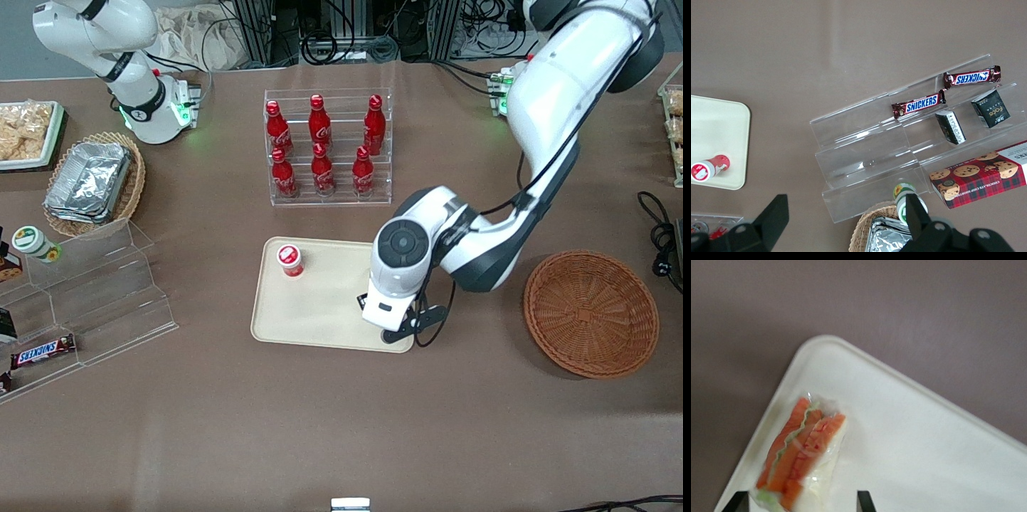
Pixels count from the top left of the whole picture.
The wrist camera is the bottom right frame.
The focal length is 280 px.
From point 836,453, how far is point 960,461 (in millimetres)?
137

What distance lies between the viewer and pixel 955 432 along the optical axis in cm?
30.1

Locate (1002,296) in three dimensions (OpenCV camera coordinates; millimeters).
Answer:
(141, -88, 283)

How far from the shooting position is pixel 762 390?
28.2 centimetres

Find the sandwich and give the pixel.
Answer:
(798, 461)

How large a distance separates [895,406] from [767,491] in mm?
149

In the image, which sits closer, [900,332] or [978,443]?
[900,332]

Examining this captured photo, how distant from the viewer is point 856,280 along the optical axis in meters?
0.27

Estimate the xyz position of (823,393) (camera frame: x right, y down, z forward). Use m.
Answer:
(-0.037, 0.008, 0.284)

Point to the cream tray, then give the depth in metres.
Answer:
(951, 461), 0.306 metres

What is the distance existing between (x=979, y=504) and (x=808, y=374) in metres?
0.24

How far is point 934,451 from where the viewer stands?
0.993ft

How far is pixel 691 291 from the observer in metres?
0.26

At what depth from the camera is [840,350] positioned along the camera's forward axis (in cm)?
27.9

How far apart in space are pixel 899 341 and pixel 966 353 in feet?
0.23

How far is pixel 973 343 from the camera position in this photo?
28.8cm

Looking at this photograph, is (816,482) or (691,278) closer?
(816,482)

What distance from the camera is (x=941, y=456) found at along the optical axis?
304 mm

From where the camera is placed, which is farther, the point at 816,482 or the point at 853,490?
the point at 853,490
